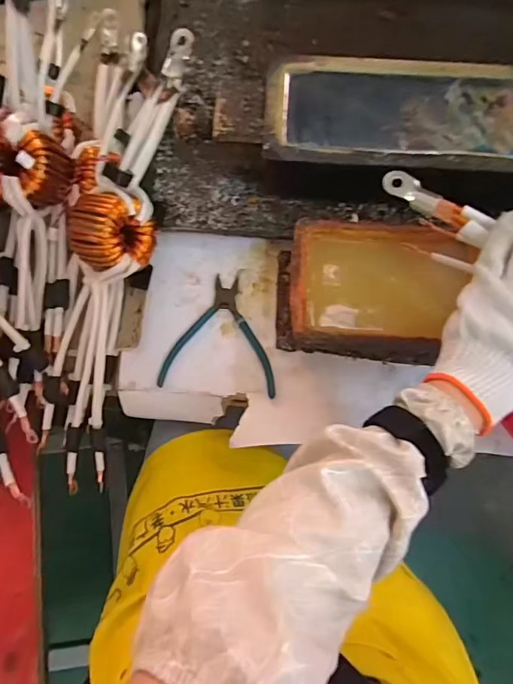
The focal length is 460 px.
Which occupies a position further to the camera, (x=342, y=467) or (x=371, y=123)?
(x=371, y=123)

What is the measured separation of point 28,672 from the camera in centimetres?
49.8

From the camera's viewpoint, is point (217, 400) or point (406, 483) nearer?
point (406, 483)

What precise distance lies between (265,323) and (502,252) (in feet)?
0.83

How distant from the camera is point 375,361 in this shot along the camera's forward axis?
0.52m

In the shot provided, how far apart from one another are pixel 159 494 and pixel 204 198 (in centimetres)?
35.6

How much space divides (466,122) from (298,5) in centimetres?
33.7

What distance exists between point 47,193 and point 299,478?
41.1 centimetres

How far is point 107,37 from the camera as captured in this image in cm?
55.8

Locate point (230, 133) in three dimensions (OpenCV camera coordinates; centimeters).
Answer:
(-2.9, -23.0, 51.0)

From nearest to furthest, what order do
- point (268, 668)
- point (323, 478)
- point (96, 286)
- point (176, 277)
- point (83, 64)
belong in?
1. point (268, 668)
2. point (323, 478)
3. point (96, 286)
4. point (176, 277)
5. point (83, 64)

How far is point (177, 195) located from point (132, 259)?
0.14 m

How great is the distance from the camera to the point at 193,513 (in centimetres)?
49.1

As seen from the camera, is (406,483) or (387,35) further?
(387,35)

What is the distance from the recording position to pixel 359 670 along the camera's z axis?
356 millimetres

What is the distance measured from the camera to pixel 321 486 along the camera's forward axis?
0.890ft

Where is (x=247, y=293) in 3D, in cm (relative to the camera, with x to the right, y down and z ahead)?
(-1.0, -5.7, 54.2)

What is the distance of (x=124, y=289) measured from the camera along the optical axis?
53.6 cm

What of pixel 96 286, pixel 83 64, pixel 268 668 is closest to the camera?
pixel 268 668

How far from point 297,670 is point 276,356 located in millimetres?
342

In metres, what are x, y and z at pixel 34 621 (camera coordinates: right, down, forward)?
(-0.246, 0.311, 0.515)

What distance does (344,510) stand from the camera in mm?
262

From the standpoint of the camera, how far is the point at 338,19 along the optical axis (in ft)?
2.17
